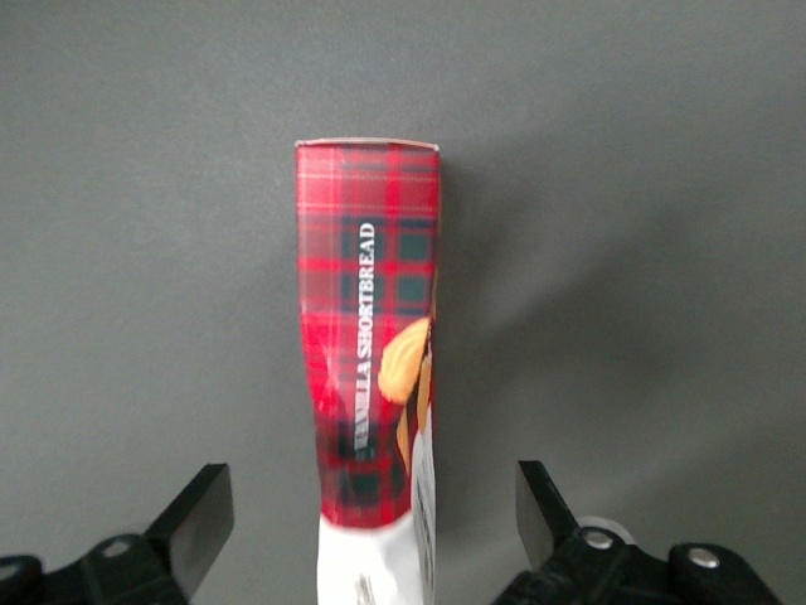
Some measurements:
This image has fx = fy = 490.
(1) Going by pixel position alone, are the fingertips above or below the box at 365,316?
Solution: below
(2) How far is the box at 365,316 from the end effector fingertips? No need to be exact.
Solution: 0.06m
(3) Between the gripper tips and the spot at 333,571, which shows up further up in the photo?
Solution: the gripper tips
